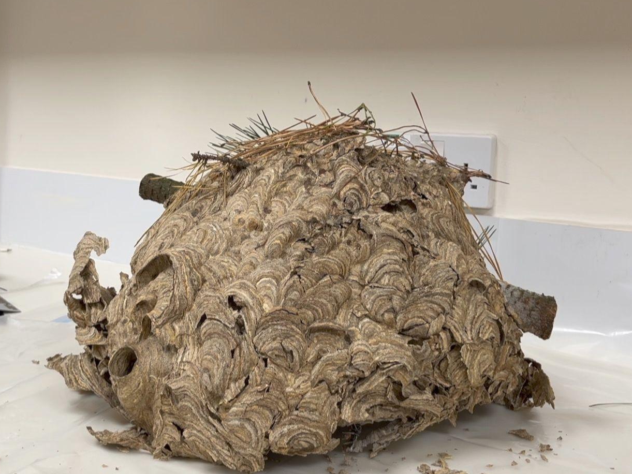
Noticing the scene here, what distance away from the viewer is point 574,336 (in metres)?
1.24

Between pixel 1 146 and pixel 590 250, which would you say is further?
pixel 1 146

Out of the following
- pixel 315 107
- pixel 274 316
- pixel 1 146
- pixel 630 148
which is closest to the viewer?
pixel 274 316

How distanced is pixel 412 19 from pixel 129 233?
78 cm

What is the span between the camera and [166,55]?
1575 mm

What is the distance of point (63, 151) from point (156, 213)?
35cm

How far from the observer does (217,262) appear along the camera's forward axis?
830mm

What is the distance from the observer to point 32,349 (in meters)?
1.15

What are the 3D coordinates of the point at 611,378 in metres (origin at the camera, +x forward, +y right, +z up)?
(1.11, 0.42, -0.20)

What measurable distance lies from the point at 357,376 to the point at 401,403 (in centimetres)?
6

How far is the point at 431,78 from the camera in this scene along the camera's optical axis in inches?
50.8

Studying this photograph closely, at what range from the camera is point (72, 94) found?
1.74 metres

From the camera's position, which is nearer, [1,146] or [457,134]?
[457,134]

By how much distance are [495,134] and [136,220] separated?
798 mm

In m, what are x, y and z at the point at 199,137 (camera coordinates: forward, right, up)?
(1.56, -0.25, 0.21)

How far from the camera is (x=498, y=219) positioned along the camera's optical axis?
128 centimetres

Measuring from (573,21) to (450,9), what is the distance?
0.19 m

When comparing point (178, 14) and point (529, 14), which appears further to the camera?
point (178, 14)

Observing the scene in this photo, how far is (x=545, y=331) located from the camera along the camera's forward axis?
2.97ft

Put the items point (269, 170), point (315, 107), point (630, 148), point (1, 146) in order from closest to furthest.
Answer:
point (269, 170) → point (630, 148) → point (315, 107) → point (1, 146)

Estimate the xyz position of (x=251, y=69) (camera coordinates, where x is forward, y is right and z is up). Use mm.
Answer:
(1466, -127, 328)

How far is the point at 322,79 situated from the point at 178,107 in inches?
13.9

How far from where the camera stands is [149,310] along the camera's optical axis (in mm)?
821
